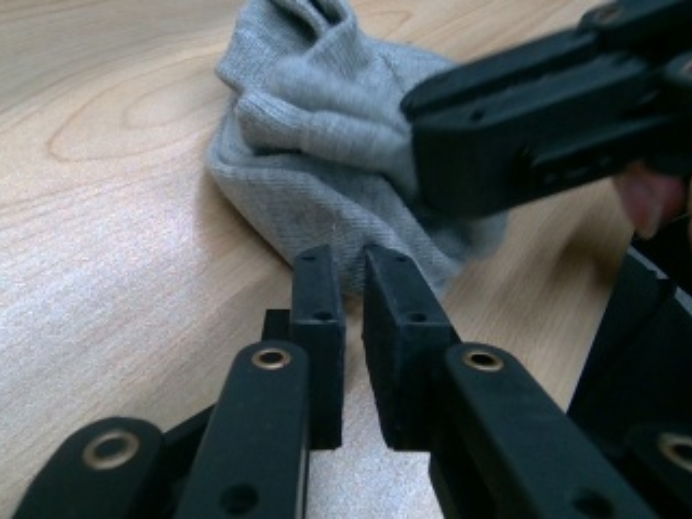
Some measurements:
The depth of the spot at (x=626, y=50) is 0.10 m.
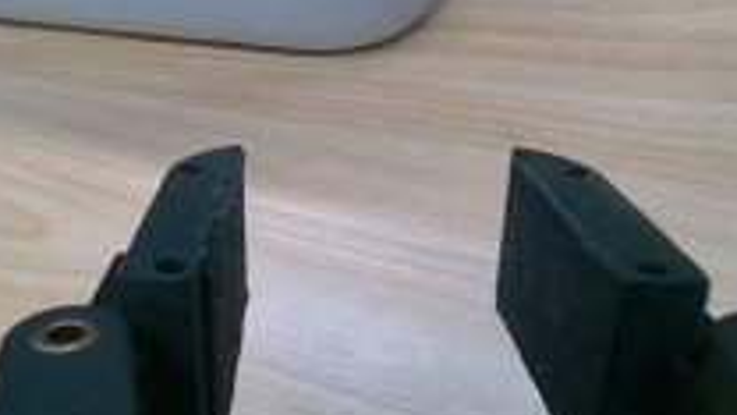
The depth of the spot at (x=267, y=289) is 0.16 m.
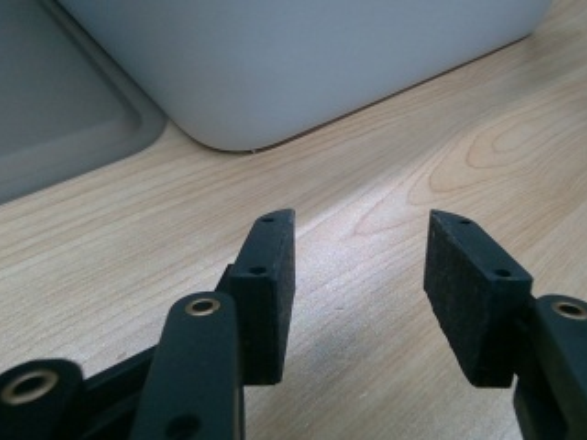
The depth of the spot at (x=112, y=132) is 0.18 m.
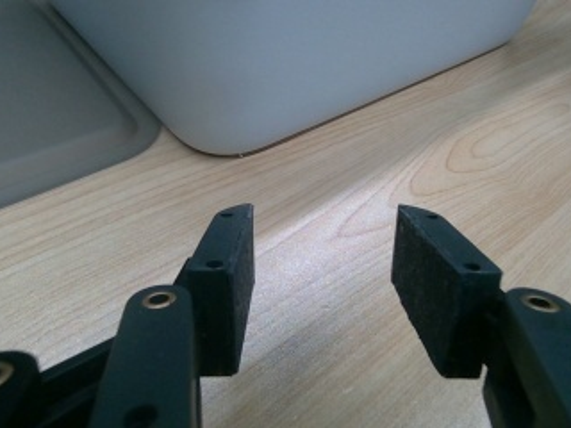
The depth of the spot at (x=6, y=339) is 0.12 m.
